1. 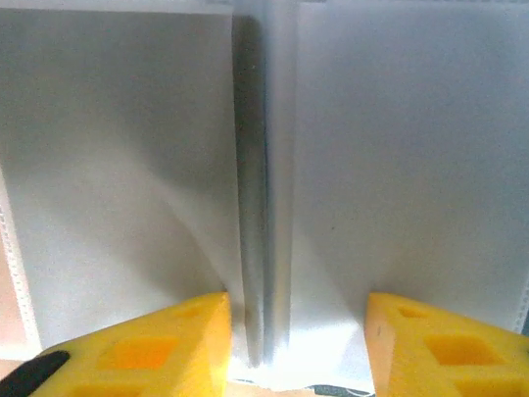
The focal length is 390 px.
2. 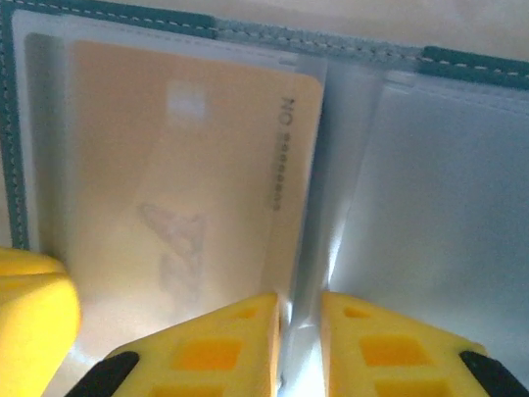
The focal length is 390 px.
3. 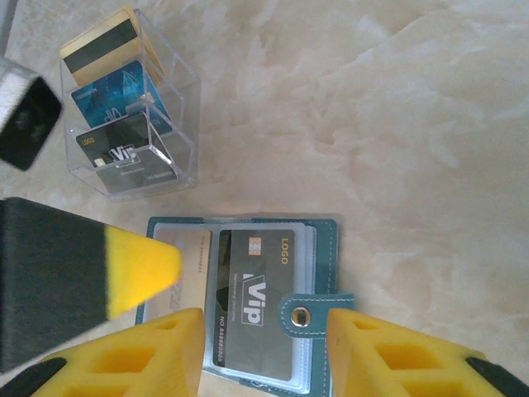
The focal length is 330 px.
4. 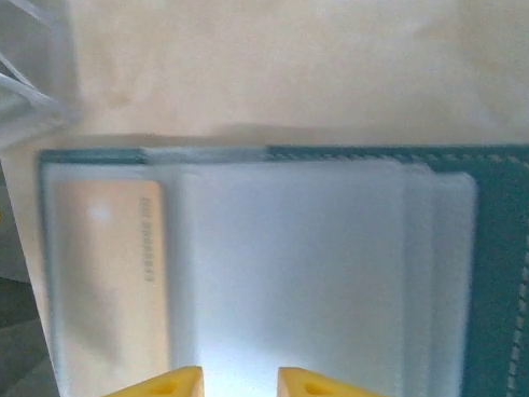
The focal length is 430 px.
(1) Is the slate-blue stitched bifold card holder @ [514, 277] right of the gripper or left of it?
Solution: right
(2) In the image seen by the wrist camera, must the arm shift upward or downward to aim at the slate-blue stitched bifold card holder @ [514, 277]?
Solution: up
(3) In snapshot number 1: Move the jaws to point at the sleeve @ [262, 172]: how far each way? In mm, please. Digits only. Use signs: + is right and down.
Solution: (-9, -34)
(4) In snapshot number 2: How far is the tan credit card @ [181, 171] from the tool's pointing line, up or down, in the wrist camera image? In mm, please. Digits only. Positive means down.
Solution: -29
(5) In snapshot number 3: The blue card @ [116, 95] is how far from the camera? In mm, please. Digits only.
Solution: 251
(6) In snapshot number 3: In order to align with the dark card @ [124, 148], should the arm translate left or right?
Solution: left
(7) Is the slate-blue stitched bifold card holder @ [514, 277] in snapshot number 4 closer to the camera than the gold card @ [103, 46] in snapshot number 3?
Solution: yes
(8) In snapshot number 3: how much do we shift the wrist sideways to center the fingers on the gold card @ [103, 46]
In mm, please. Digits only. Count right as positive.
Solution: -124
